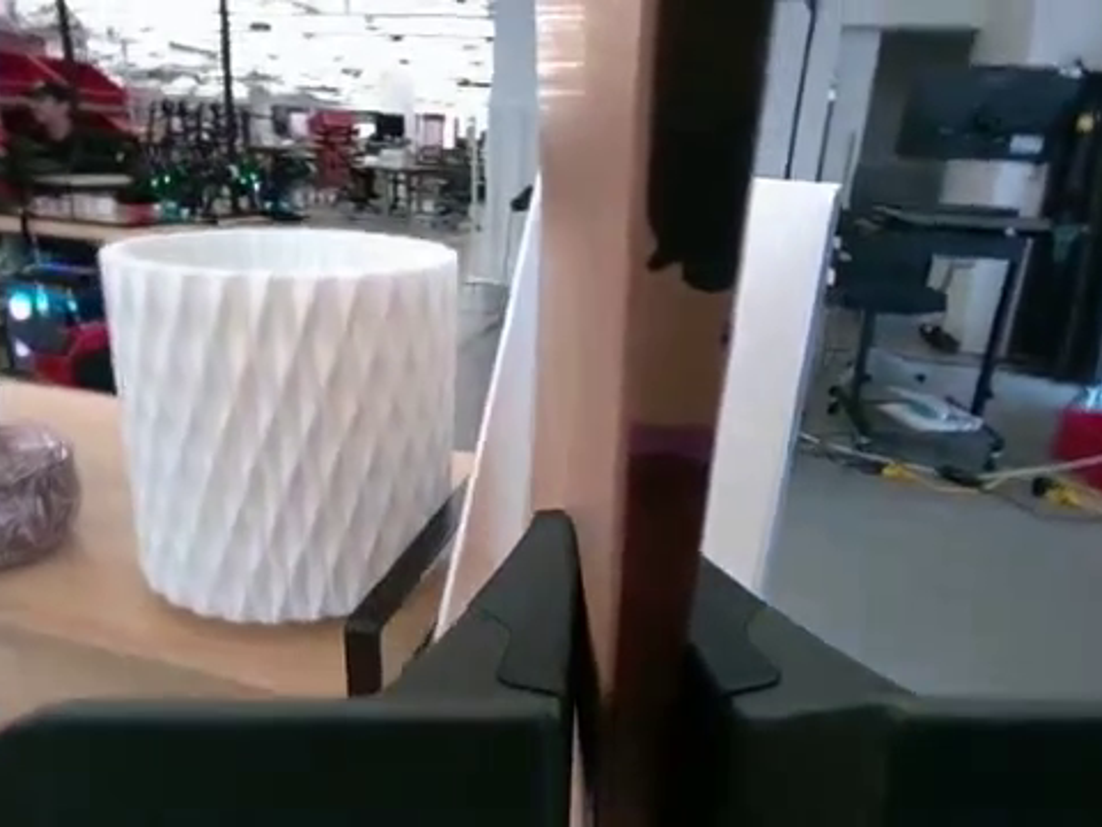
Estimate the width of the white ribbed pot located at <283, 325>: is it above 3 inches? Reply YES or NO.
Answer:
YES
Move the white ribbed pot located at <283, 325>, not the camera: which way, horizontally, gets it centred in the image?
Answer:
right
